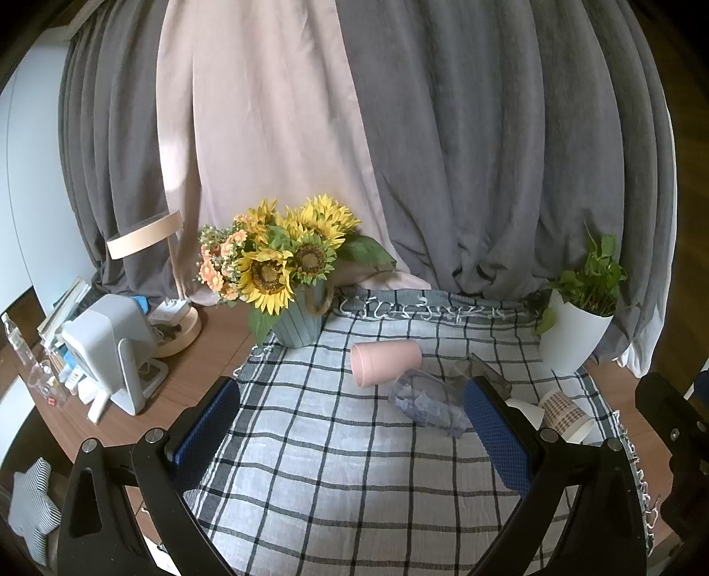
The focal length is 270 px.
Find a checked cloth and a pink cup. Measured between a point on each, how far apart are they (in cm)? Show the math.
Checked cloth: pixel (321, 479), depth ≈ 30.1 cm
Pink cup: pixel (377, 363), depth ≈ 40.6 cm
Gap in the image plane ≈ 16.1 cm
Depth gap = 40.6 - 30.1 = 10.5 cm
Total distance = √(gap in the image plane² + depth gap²) = √(16.1² + 10.5²) = 19.2 cm
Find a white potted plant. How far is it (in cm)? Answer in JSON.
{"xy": [577, 317], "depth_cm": 34.1}
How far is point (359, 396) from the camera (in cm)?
42.3
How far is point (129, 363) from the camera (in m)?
0.334
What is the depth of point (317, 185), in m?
0.503
